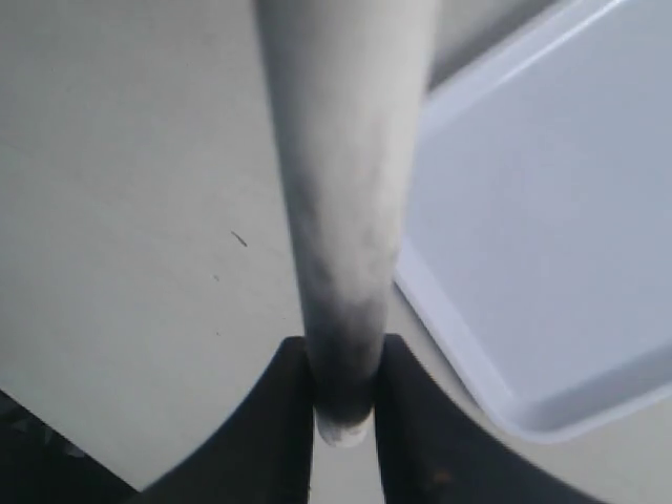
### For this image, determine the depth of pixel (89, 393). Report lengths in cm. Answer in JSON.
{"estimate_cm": 39.1}

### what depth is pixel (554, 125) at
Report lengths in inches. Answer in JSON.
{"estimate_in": 10.5}

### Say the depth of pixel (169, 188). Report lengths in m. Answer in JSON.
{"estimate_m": 0.347}

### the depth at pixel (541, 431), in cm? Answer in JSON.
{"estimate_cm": 28.2}

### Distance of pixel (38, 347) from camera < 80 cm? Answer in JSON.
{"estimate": true}

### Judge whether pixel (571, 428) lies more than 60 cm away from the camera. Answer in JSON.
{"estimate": false}

